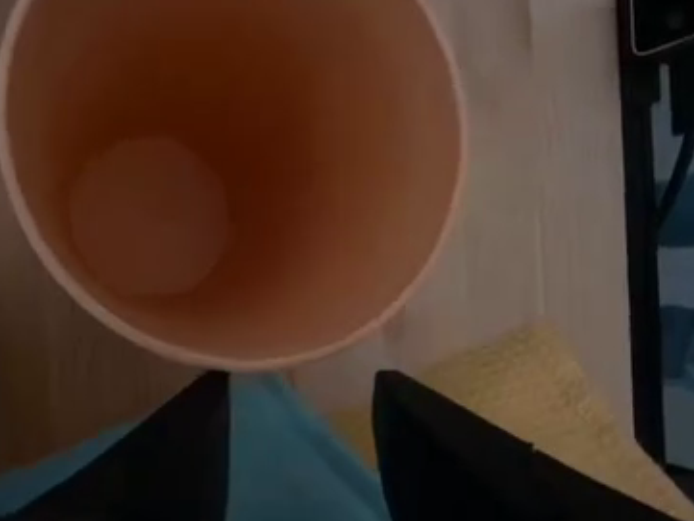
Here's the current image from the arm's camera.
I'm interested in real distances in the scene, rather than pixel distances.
point [335, 112]–point [496, 297] distance: 22.1 cm
point [687, 220] distance to camera: 114.1 cm
point [552, 431] range from camera: 14.8 cm
